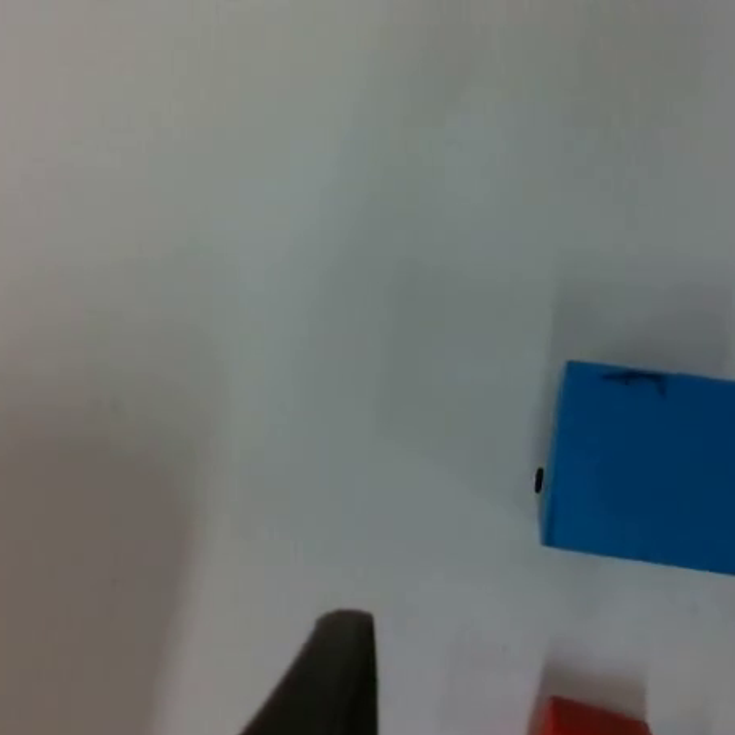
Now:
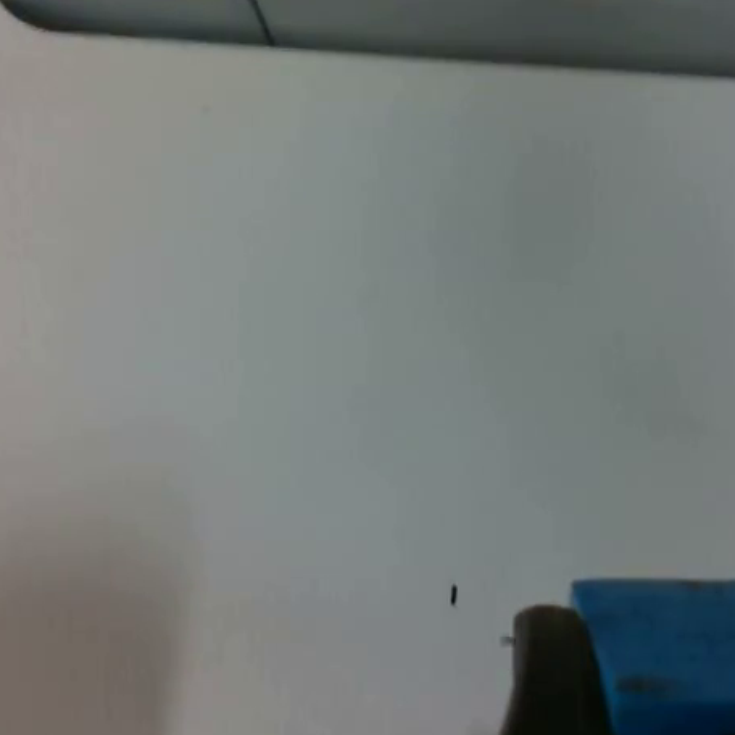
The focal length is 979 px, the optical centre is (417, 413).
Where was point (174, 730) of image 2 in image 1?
[198, 634]
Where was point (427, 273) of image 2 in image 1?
[541, 85]
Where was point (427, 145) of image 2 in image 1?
out of view
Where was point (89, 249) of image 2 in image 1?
[107, 30]
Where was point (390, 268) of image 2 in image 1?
[492, 76]
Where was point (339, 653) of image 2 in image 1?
[398, 560]
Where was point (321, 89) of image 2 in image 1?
out of view
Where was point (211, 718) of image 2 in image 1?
[242, 623]
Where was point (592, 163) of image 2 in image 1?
out of view
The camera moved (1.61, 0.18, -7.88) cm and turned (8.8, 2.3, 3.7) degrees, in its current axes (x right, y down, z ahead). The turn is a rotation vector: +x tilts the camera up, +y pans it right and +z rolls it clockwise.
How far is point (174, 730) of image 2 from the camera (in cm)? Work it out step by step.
In image 1: (198, 634)
Lens distortion: small
With the camera's turn undone = (198, 634) rotated by (-8.8, -2.3, -3.7) degrees = (165, 818)
Disparity in y = 818 − 730 = 88 px
Pixels from centre = 818 − 413 = 405 px
Depth = (focal length × move down − pixels from centre × move ahead) ÷ disparity = (979 × 0.18 − 405 × (-7.88)) ÷ 88 = (176.22 − (-3191.4)) ÷ 88 = 3367.62 ÷ 88 = 38.3 cm
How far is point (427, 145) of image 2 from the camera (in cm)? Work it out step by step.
In image 1: out of view, so can't triangulate
Estimated depth ≈ 40.6 cm
